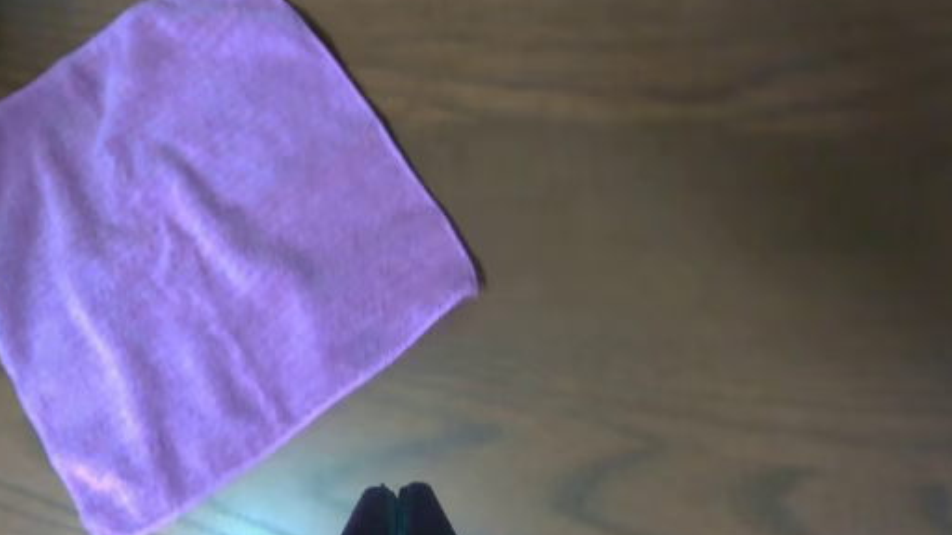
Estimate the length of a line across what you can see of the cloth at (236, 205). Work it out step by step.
Physical size ≈ 29.2 cm
Edges: (4, 365), (373, 112)
Apparent size = sqrt((373 - 4)^2 + (365 - 112)^2) = 447 px
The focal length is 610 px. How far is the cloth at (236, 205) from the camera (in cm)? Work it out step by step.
Distance = focal length * physical size / apparent size = 610 * 29.2 / 447 = 39.8 cm
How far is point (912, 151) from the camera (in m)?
0.32
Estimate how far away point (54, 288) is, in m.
0.40
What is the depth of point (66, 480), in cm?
37.6
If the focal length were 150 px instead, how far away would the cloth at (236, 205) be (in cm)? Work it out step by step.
Distance = focal length * physical size / apparent size = 150 * 29.2 / 447 = 9.8 cm
